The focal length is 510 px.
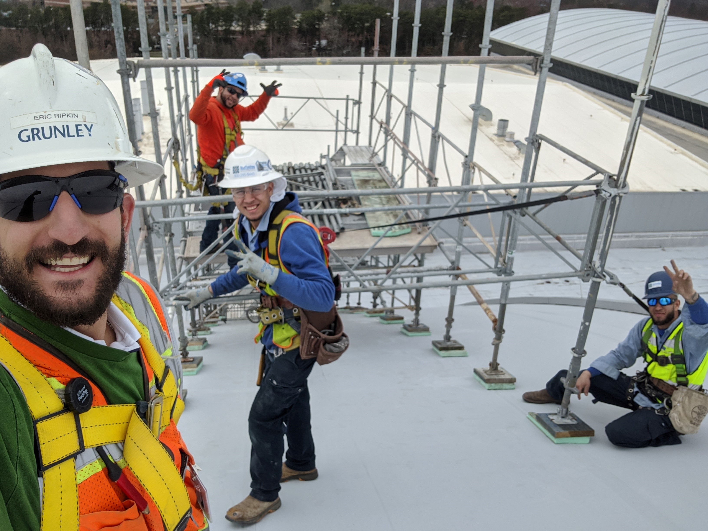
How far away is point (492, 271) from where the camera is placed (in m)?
6.11

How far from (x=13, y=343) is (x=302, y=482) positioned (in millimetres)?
3246

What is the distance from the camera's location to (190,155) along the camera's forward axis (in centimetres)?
944

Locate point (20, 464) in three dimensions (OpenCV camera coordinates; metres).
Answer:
(-0.72, 0.43, 1.11)

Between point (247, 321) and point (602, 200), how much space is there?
6.62 meters

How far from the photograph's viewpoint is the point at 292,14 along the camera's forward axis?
78.6ft

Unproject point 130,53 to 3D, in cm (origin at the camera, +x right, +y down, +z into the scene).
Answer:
(-988, -936, 2269)

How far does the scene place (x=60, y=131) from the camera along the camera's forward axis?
1393mm

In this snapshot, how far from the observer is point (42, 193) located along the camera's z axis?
4.35 ft

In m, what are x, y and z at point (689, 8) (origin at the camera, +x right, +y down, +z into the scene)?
(19.57, -15.02, 29.97)

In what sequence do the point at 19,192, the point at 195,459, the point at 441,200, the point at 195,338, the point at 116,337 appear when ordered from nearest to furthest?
the point at 19,192
the point at 116,337
the point at 195,459
the point at 195,338
the point at 441,200

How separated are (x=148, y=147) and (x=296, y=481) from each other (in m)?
12.4

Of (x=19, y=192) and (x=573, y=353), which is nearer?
(x=19, y=192)

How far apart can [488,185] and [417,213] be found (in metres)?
4.01

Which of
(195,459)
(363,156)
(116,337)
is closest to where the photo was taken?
(116,337)

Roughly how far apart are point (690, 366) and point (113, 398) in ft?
16.3

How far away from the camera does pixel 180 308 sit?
5.31 meters

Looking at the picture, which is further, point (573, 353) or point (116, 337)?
point (573, 353)

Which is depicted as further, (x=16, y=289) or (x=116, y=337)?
(x=116, y=337)

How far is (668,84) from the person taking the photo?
1972 cm

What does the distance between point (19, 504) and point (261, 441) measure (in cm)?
253

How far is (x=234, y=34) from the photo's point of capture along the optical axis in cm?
2305

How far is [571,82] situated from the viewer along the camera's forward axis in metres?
25.4
